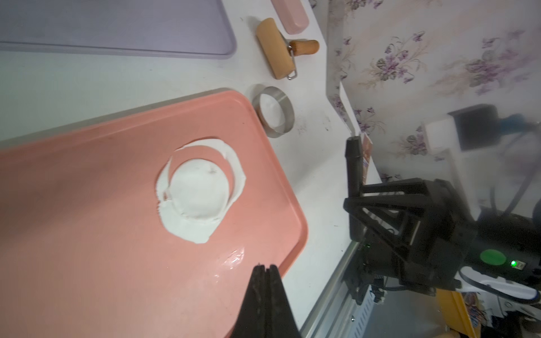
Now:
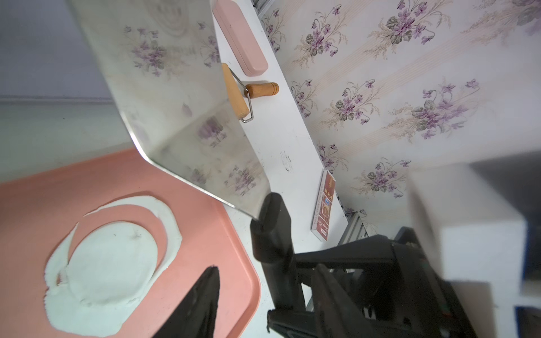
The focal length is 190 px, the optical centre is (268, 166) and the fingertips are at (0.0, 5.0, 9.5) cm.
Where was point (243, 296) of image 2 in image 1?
[293, 233]
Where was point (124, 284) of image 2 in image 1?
[208, 207]
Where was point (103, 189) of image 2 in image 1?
[185, 131]
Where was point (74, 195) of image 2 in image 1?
[166, 134]
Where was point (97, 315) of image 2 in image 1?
[193, 226]
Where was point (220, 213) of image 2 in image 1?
[272, 161]
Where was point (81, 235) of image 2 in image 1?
[174, 166]
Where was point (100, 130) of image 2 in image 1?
[177, 81]
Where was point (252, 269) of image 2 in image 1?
[301, 212]
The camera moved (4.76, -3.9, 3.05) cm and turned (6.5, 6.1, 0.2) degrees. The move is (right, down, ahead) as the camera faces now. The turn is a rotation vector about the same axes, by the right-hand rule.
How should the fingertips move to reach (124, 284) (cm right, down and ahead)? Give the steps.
Same point in image 1: (208, 207)
Lens distortion: small
Without the rotation = (208, 207) rotated by (-6.5, -6.1, -0.2) degrees = (183, 233)
Shift in x = 183 - 124 = 59 px
Pixels from centre = 183 - 268 = -85 px
Depth = (focal length * move right - pixels from centre * move ahead) / shift = (190 * 4.76 - (-85) * 3.05) / 59 = (904.4 - (-259.25)) / 59 = 1163.65 / 59 = 19.7 cm
Right of the camera: about -15.1 cm
Down from the camera: about 11.5 cm
Offset = (right, down, depth) - fingertips = (-15.1, 11.5, 19.7) - (0.0, 5.0, 9.5) = (-15.1, 6.5, 10.2) cm
Between the fingers? no
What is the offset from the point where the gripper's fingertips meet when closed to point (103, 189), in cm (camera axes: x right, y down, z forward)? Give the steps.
Same point in image 1: (185, 131)
Lens distortion: small
Without the rotation = (185, 131) rotated by (-6.5, -6.1, -0.2) degrees = (161, 152)
Shift in x = 161 - 103 = 58 px
Pixels from centre = 161 - 268 = -107 px
Depth = (focal length * move right - pixels from centre * move ahead) / shift = (190 * 4.76 - (-107) * 3.05) / 58 = (904.4 - (-326.35)) / 58 = 1230.75 / 58 = 21.2 cm
Right of the camera: about -18.5 cm
Down from the camera: about 2.4 cm
Offset = (right, down, depth) - fingertips = (-18.5, 2.4, 21.2) - (0.0, 5.0, 9.5) = (-18.5, -2.6, 11.7) cm
Between the fingers? no
